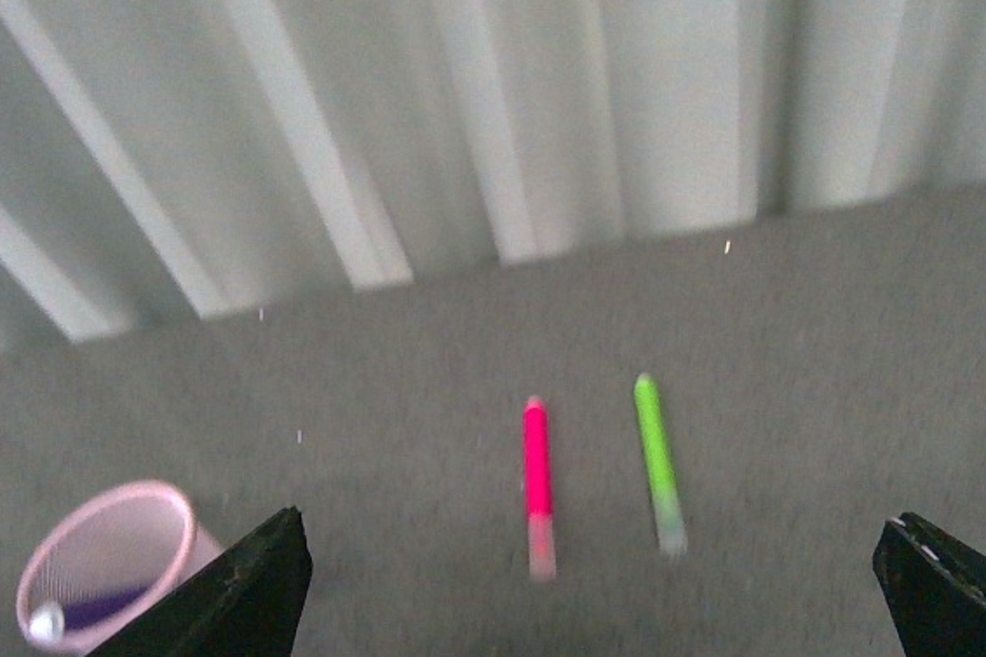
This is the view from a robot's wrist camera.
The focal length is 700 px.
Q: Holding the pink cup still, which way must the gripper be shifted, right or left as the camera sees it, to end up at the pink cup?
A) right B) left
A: B
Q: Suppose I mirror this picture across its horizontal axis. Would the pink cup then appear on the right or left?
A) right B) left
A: B
